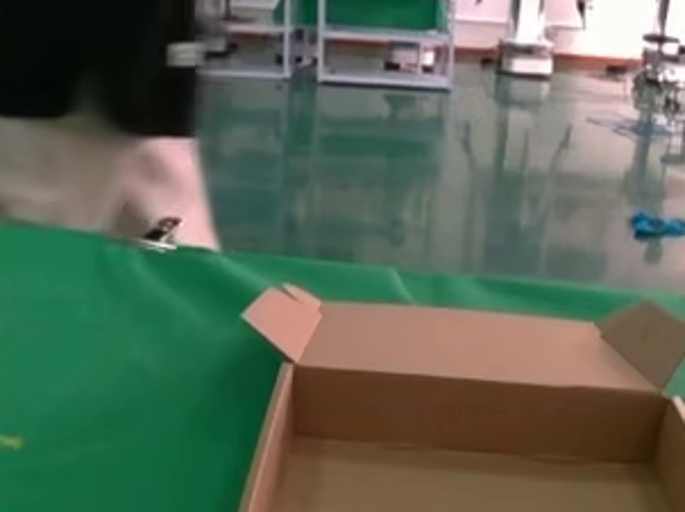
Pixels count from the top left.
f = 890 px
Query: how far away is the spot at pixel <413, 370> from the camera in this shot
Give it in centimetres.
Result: about 54.6 centimetres
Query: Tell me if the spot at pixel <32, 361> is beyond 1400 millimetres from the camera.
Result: no
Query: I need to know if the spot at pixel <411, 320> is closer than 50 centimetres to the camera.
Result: no
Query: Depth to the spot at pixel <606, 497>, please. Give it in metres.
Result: about 0.515 metres
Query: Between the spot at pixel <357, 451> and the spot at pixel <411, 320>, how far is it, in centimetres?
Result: about 14.1 centimetres
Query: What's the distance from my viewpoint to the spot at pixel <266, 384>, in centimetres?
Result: about 62.3 centimetres
